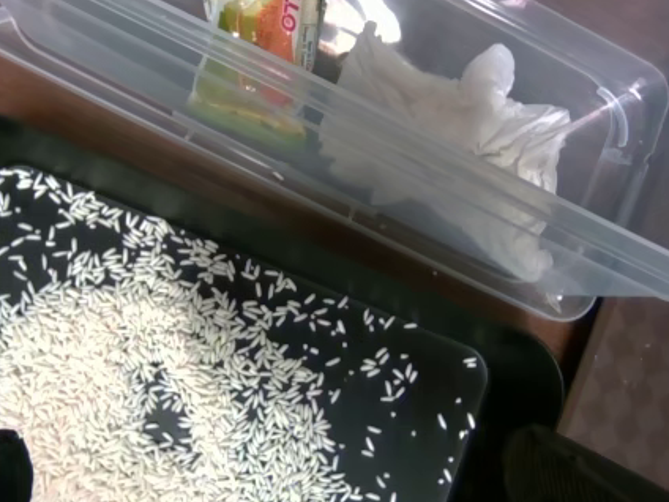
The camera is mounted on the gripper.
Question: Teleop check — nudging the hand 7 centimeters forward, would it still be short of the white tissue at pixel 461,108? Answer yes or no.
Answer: yes

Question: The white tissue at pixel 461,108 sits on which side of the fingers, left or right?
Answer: right

